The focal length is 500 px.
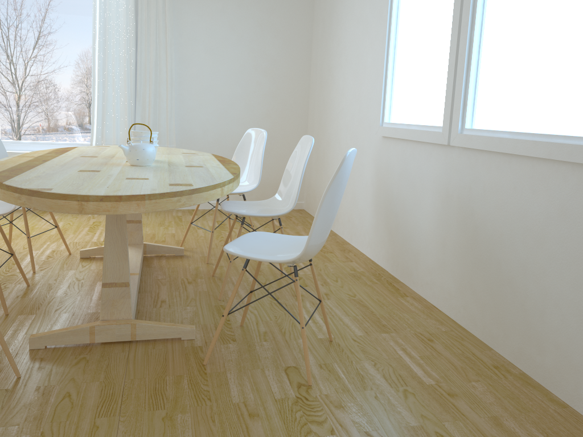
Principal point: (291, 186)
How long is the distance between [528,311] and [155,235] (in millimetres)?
2853

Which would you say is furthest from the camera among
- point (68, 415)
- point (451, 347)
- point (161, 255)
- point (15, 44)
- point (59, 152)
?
point (15, 44)

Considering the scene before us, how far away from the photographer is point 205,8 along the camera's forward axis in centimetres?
488

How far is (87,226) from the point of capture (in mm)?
4212

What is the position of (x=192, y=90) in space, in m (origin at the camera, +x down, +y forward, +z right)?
(-0.95, 4.97, -0.98)

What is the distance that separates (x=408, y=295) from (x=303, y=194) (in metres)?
2.59

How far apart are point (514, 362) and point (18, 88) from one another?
4617 mm

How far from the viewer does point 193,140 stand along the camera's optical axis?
16.6 feet

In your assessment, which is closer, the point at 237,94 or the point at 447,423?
the point at 447,423

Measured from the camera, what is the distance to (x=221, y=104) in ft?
16.6

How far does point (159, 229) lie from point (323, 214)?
2667 millimetres

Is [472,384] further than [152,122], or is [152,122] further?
[152,122]

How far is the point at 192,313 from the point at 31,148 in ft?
10.2

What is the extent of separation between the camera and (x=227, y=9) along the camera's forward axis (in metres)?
4.94

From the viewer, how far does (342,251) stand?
384 centimetres

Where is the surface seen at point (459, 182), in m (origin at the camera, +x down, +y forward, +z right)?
(-0.02, 2.58, 0.86)

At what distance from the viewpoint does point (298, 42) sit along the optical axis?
5.15 m

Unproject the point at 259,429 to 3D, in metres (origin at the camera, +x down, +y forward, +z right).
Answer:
(0.79, 1.64, -0.10)

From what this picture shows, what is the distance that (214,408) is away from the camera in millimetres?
1748

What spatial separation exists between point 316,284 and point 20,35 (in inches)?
156

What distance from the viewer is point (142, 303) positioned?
2.64 metres

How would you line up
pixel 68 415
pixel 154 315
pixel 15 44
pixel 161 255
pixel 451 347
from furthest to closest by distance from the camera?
pixel 15 44 → pixel 161 255 → pixel 154 315 → pixel 451 347 → pixel 68 415
